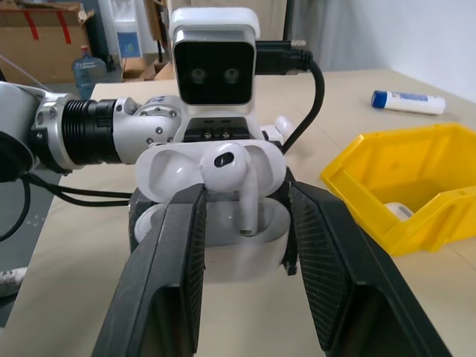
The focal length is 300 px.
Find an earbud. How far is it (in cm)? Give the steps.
Location: (227, 169)
Opposite edges: (217, 146), (252, 235)
Span in the image = sqrt((252 - 217)^2 + (235 - 146)^2) = 96 px
Real span: about 3.4 cm
Distance = focal length * real span / span in the image = 300 * 3.4 / 96 = 10.6 cm
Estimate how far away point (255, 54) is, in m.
0.14
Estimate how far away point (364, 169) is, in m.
0.34
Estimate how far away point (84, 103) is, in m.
0.24
